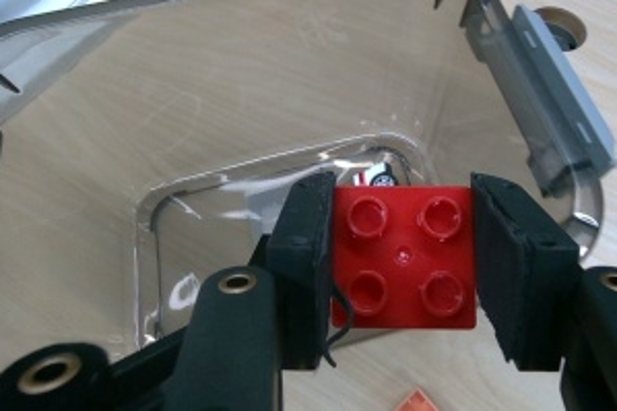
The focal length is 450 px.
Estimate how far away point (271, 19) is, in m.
0.23
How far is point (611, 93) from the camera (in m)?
0.33
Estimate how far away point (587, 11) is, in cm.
37.2
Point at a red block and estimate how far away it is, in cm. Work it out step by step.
Location: (403, 244)
Endpoints: (404, 186), (404, 327)
Apparent size = 327 − 186 = 141 px
True size ≈ 3.1 cm
Depth = focal length × true size / apparent size = 450 × 3.1 / 141 = 9.9 cm
